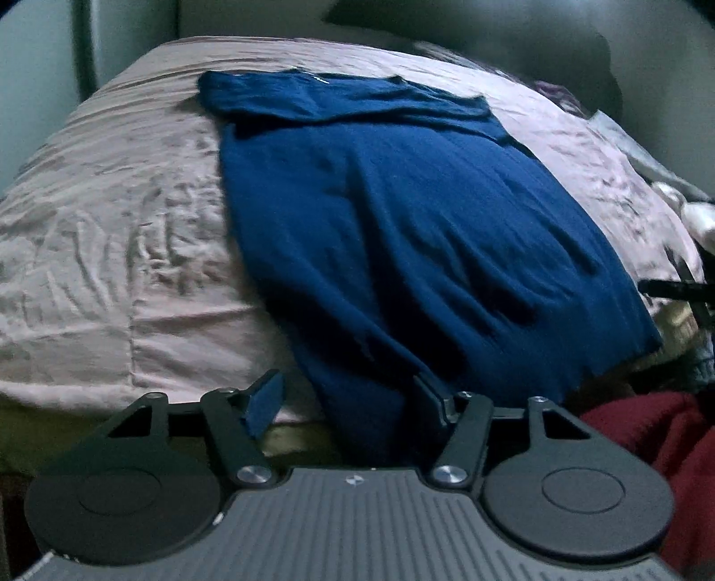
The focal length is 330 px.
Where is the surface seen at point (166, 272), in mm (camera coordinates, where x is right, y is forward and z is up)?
(-111, 177, 17)

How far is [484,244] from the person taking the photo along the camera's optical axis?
0.242 meters

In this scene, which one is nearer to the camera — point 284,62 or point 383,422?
point 383,422

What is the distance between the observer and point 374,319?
0.603 ft

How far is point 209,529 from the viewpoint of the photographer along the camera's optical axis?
0.044 meters

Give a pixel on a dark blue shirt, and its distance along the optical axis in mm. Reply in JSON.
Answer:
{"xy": [402, 214], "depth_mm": 242}

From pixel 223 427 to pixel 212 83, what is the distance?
0.416 metres

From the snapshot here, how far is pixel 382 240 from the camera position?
0.221 metres

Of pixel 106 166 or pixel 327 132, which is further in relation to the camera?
pixel 327 132

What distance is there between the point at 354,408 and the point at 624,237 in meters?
0.453

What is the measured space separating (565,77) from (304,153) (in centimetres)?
220.5

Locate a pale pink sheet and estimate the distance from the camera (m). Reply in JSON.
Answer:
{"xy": [111, 214], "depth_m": 0.194}

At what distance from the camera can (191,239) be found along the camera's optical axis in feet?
0.641

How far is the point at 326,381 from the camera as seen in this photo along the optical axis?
15.5cm

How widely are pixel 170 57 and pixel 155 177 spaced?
53.5 centimetres

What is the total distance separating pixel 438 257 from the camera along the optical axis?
0.221m

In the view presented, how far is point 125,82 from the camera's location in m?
0.376

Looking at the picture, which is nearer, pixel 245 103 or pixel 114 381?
pixel 114 381

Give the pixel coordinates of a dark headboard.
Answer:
[491,27]

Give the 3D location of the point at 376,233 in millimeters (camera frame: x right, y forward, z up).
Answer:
(17, 224, 46)
